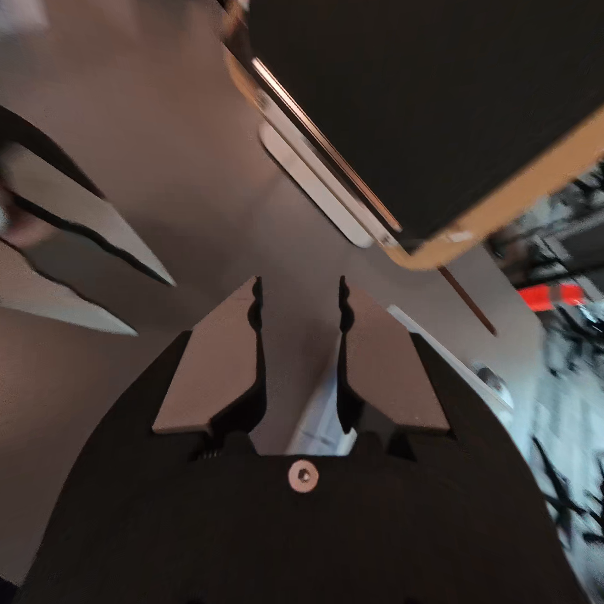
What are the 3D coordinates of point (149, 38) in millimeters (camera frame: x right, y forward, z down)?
(-190, 316, -328)

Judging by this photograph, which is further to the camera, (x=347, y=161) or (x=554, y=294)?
(x=554, y=294)

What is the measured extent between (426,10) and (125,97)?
31.3cm

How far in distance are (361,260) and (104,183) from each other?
1.087 feet

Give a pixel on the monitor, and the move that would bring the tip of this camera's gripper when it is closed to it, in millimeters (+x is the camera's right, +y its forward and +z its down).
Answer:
[425,98], offset (115, 82, -175)

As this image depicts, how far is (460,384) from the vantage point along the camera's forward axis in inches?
2.91

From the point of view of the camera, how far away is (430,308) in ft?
1.464

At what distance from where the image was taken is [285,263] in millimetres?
334

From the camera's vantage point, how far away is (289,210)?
0.357m

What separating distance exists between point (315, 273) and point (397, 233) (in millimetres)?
116

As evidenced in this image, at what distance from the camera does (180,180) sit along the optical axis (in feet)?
0.967

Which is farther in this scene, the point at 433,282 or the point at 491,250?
the point at 491,250

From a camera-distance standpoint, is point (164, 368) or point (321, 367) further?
point (321, 367)

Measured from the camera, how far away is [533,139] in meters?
0.234

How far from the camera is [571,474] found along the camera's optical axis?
1.848 metres

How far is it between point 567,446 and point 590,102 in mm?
2768

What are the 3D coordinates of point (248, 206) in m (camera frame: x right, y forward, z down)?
(-0.070, 0.328, -0.124)

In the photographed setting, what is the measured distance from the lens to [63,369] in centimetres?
21.3
